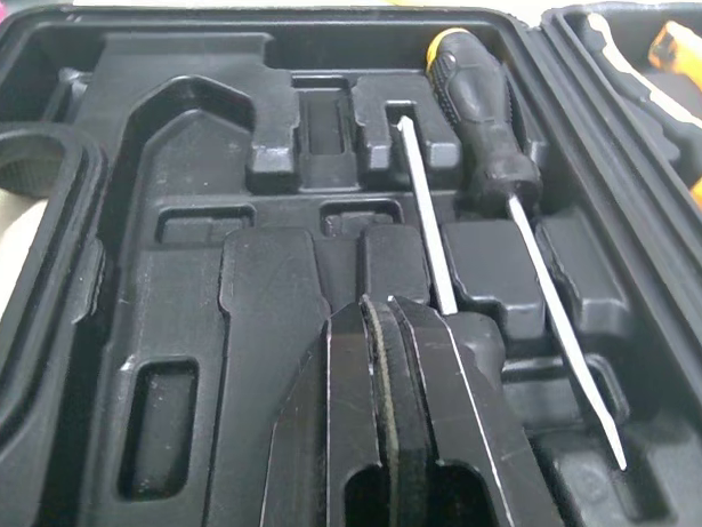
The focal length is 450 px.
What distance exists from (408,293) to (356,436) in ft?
0.179

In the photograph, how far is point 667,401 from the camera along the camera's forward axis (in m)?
0.096

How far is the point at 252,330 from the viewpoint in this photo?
0.334 feet

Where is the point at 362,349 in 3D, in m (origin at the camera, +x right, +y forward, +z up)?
(0.002, 0.076, -0.015)

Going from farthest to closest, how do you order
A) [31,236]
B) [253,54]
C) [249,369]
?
[253,54] > [31,236] > [249,369]

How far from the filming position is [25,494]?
0.270 feet

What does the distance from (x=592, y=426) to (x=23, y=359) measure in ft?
0.394

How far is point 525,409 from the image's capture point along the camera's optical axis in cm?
10.3

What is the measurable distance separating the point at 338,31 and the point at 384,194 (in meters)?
0.078

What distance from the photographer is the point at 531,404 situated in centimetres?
10.4

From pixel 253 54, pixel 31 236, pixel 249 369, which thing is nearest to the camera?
pixel 249 369

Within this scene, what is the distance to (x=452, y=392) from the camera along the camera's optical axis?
65 mm

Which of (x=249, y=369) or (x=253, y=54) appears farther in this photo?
(x=253, y=54)

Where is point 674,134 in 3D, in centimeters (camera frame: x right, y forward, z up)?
(10.2, 14.0, 4.1)

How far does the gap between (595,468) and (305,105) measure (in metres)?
0.148

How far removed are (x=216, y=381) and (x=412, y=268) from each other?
0.055m

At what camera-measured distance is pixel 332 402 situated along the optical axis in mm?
64

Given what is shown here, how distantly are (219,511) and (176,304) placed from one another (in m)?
0.055

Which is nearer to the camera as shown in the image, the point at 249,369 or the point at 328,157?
the point at 249,369

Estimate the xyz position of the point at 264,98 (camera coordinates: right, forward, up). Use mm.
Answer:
(-30, 152, 56)

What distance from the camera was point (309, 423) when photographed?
64mm

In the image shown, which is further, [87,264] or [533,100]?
[533,100]

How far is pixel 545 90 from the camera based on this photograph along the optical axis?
0.152m
